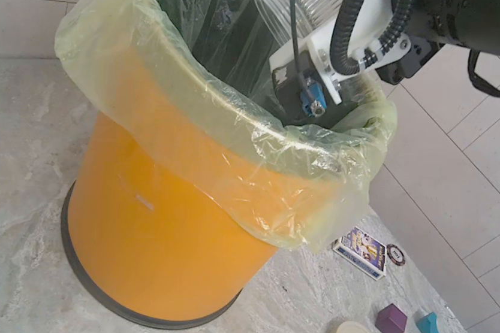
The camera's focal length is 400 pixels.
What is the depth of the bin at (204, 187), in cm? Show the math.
Actual size ≈ 24.9 cm
Edge pixels: (56, 37), (305, 245)
Size in pixels = sqrt((305 - 56)^2 + (245 - 37)^2) = 324 px
Depth = focal length * actual size / size in pixels = 400 * 24.9 / 324 = 30.7 cm
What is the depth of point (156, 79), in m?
0.258
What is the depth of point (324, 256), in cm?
60.2
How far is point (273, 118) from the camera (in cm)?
25.7
